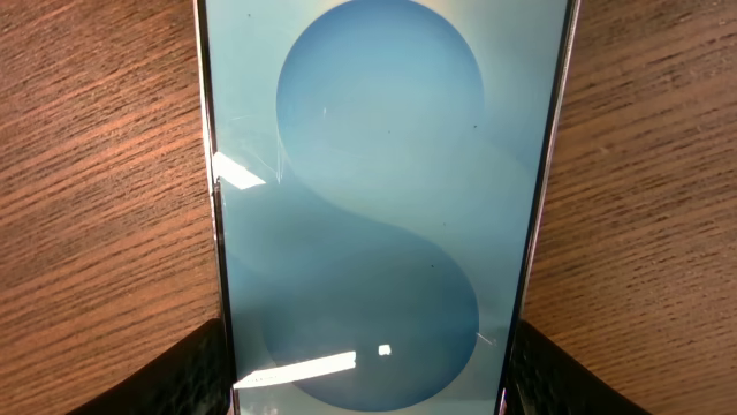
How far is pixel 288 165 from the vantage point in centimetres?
7.8

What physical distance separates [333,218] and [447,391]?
0.054 metres

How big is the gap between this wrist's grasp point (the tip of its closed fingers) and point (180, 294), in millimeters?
49

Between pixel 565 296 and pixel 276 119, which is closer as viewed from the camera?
pixel 276 119

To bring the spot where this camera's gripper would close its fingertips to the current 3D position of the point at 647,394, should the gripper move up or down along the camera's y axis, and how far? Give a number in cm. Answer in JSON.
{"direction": "down", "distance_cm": 1.9}

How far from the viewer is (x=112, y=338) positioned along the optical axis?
0.329ft

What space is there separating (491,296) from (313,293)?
0.137 feet

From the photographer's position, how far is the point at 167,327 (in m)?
0.099

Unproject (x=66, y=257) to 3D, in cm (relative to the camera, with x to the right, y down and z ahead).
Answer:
(-7.7, 1.2, 9.3)

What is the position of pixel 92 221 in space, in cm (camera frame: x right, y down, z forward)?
(-6.8, 0.3, 9.0)

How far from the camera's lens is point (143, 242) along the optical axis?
3.61 inches

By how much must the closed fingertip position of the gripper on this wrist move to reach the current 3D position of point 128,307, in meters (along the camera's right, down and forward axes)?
(-0.062, -0.008, 0.002)

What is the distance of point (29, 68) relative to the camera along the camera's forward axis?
0.080m

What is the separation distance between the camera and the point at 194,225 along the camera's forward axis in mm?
90

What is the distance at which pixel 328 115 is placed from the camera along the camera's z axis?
75mm

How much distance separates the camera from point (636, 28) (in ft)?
0.252

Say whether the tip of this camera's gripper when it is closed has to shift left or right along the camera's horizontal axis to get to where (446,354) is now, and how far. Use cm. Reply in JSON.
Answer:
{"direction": "right", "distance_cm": 2.0}

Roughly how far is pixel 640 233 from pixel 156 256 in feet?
0.394

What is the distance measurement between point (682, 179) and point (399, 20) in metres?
0.076

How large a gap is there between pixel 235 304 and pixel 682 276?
0.111m

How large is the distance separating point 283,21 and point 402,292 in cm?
6.2

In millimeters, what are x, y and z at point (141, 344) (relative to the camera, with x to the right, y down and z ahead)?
(-62, 37, 101)

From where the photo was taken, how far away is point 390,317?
8.7 cm
